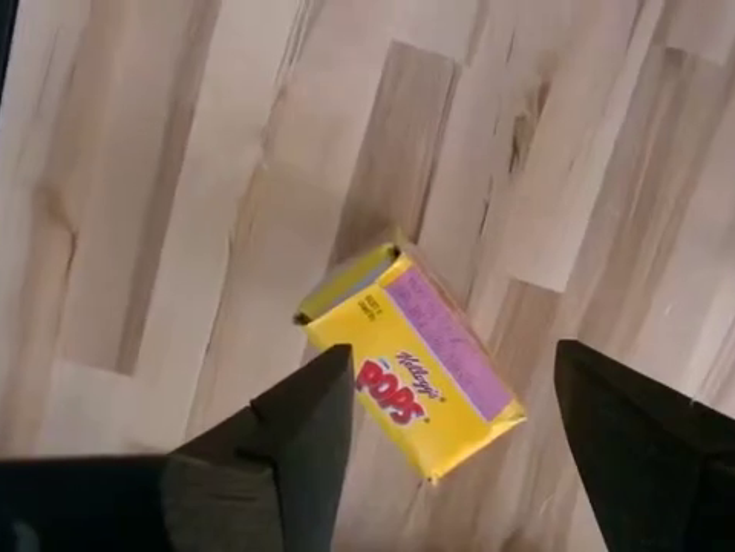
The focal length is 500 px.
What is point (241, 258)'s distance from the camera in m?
0.284

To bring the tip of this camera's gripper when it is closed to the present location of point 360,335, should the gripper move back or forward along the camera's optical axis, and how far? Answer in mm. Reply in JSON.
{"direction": "forward", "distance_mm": 50}

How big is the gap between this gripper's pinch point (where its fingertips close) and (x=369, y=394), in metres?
0.061

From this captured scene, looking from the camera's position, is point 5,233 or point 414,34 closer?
point 414,34

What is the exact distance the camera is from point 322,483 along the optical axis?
0.077m

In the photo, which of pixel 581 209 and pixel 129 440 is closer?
pixel 581 209

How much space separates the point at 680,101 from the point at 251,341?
27.5cm

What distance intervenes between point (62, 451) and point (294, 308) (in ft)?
0.530

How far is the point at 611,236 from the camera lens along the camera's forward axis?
27.1cm

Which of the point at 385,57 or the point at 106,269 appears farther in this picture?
the point at 106,269

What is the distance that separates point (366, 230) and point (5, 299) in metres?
0.205

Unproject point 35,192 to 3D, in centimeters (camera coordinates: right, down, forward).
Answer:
(-17.8, -4.5, 28.5)

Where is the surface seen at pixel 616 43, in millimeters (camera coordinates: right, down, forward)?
(134, -126, 254)

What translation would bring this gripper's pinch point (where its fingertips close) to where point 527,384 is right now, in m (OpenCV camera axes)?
(0.073, 0.046, 0.178)

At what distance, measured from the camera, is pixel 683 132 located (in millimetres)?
259

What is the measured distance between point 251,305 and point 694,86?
275 millimetres

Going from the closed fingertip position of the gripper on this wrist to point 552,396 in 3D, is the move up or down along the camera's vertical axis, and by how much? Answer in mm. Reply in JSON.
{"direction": "down", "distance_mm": 53}

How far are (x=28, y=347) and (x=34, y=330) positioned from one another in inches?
0.42

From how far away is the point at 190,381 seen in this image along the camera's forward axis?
296 mm

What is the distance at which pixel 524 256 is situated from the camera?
275 mm

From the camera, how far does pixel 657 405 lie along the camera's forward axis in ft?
0.230

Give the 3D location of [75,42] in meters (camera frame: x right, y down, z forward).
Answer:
(-0.151, -0.122, 0.273)

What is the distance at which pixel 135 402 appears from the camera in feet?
0.983

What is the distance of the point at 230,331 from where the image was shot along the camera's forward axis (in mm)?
290

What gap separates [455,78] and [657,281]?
0.536 ft
